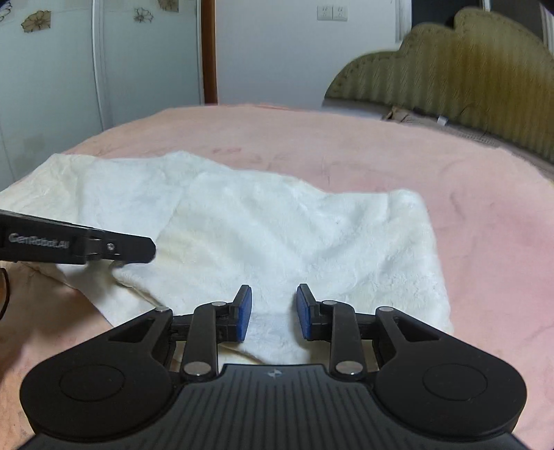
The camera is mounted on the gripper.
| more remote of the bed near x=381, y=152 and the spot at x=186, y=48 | The spot at x=186, y=48. |
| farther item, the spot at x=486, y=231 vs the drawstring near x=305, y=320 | Not in frame. |
